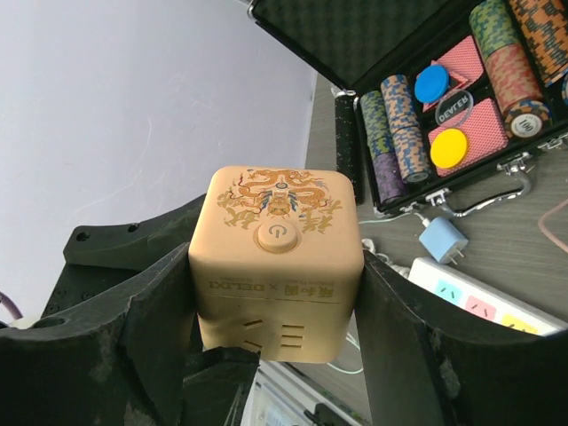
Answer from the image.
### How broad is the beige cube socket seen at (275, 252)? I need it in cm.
5.4 centimetres

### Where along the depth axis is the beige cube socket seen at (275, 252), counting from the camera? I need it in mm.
121 millimetres

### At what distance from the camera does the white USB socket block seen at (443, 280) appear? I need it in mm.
458 millimetres

